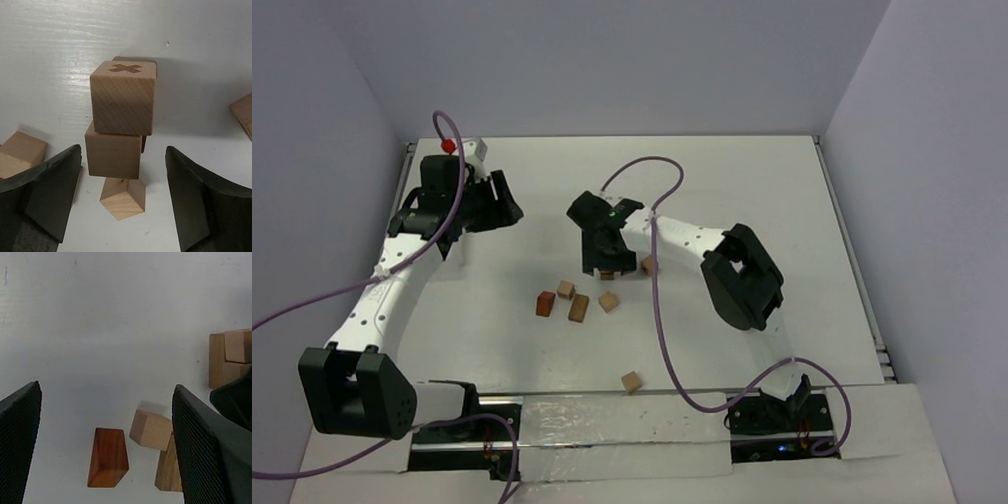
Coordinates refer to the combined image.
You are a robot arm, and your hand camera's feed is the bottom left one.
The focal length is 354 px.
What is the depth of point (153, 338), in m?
0.36
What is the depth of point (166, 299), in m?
0.37
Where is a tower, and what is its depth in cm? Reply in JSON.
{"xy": [237, 358], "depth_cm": 34.0}
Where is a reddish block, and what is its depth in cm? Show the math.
Location: (108, 457)
Edge pixels: (107, 487), (114, 429)
Apparent size = sqrt((114 - 107)**2 + (487 - 429)**2) = 58 px
Physical size ~ 5.6 cm
Depth = focal length * physical size / apparent size = 354 * 5.6 / 58 = 34.2 cm
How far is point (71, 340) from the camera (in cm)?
33.7
